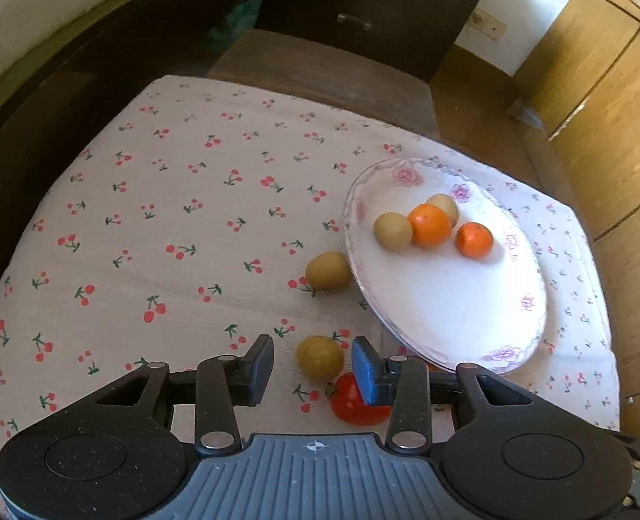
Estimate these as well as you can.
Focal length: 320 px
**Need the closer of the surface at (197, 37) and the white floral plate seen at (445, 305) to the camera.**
The white floral plate seen at (445, 305).

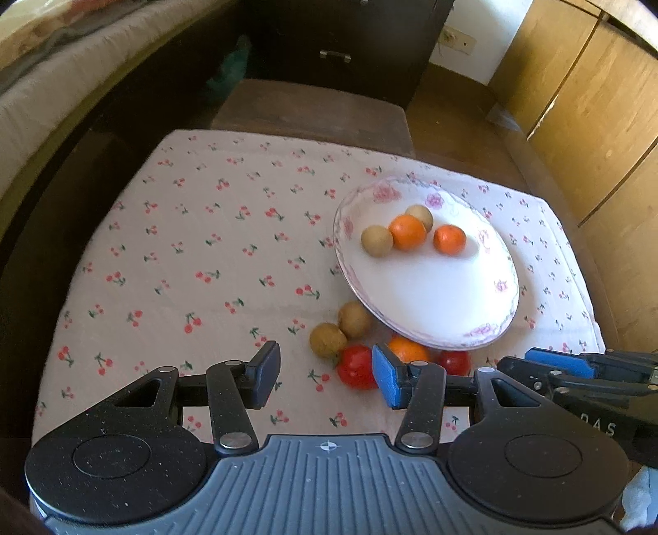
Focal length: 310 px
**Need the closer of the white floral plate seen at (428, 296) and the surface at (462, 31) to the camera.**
The white floral plate seen at (428, 296).

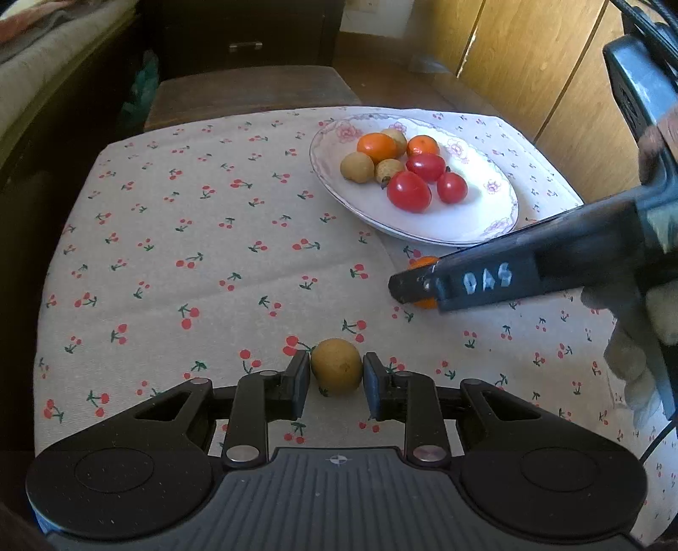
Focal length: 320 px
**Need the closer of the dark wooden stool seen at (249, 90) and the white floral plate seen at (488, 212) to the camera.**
The white floral plate.

